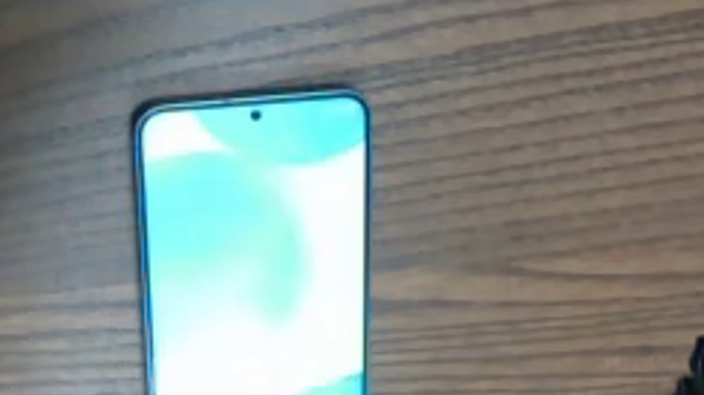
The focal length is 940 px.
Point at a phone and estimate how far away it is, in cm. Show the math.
Location: (249, 162)
Edges: (146, 321), (368, 309)
Size in pixels = √((368 - 146)² + (321 - 309)²) = 222 px
Real size ≈ 7.4 cm
Depth = focal length · real size / size in pixels = 940 · 7.4 / 222 = 31.3 cm
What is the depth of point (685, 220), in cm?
34.7
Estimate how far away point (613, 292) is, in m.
0.347
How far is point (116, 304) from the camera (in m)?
0.305
